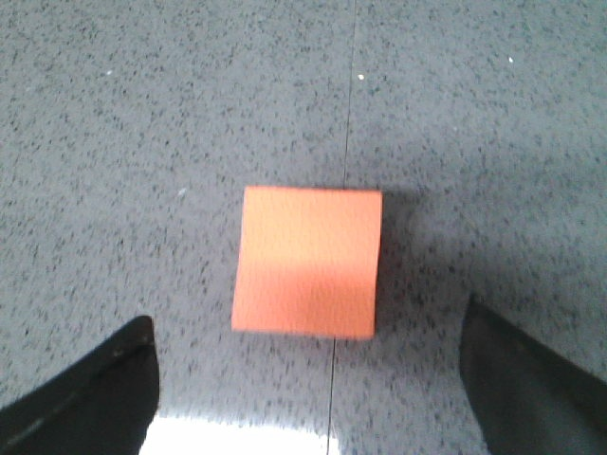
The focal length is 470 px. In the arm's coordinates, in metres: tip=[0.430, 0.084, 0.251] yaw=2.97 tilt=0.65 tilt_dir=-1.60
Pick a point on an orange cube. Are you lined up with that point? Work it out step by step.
Orange cube: at (306, 279)
Going straight down, the gripper lands at: (338, 349)
Error right in the picture ≈ -0.010 m
Error up in the picture ≈ 0.028 m
Picture right, in the arm's axes = (cos(yaw), sin(yaw)) = (cos(2.97), sin(2.97)) = (-0.985, 0.171)
Picture up, in the arm's axes = (-sin(yaw), cos(yaw)) = (-0.171, -0.985)
Move = error right × picture right + error up × picture up = -0.010 × (-0.985, 0.171) + 0.028 × (-0.171, -0.985) = (0.005, -0.029) m
Target = tip + move = (0.430, 0.084) + (0.005, -0.029) = (0.435, 0.055) m
Distance to move = √(0.005² + (-0.029)²) = 0.029 m
Lined up (within 0.02 m)? 0.029 ≥ 0.02, so no
